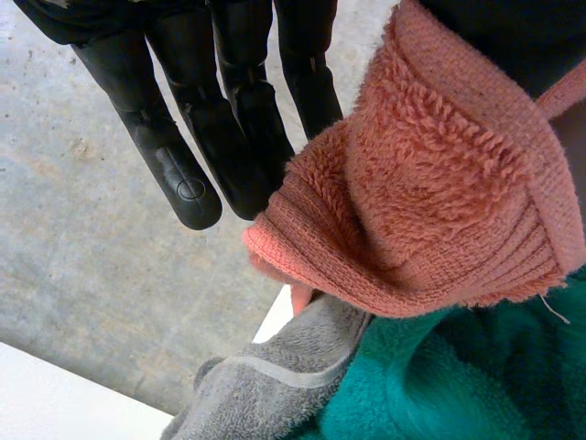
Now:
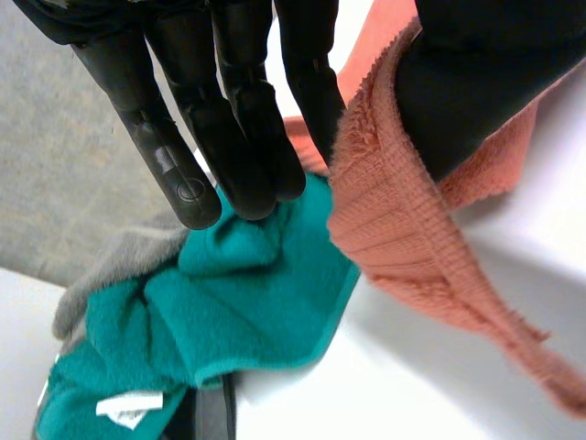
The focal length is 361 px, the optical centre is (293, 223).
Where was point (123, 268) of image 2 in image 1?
[236, 430]
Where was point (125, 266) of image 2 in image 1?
[241, 427]
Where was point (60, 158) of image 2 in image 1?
[167, 261]
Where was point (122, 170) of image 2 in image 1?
[227, 272]
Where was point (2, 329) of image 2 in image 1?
out of view
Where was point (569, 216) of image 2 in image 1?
out of view
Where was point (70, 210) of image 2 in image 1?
[172, 317]
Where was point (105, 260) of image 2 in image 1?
[210, 412]
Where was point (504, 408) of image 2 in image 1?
out of view
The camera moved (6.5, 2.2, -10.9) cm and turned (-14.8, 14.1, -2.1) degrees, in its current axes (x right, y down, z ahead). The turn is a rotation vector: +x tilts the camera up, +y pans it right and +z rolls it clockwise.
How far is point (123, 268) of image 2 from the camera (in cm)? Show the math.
Same point in image 1: (236, 430)
Lens distortion: small
With the camera's turn undone = (236, 430) rotated by (14.8, -14.1, 2.1) degrees = (145, 326)
Shift in y = 326 − 268 = 58 px
Pixels from centre = 326 − 223 = 103 px
Depth = (focal length × move down − pixels from centre × move ahead) ÷ shift = (361 × 2.2 − 103 × (-10.9)) ÷ 58 = (794.2 − (-1122.7)) ÷ 58 = 1916.9 ÷ 58 = 33.1 cm
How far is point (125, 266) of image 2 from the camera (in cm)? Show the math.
Same point in image 1: (241, 427)
Lens distortion: small
With the camera's turn undone = (241, 427) rotated by (14.8, -14.1, 2.1) degrees = (150, 323)
Shift in y = 323 − 266 = 57 px
Pixels from centre = 323 − 223 = 100 px
Depth = (focal length × move down − pixels from centre × move ahead) ÷ shift = (361 × 2.2 − 100 × (-10.9)) ÷ 57 = (794.2 − (-1090)) ÷ 57 = 1884.2 ÷ 57 = 33.1 cm
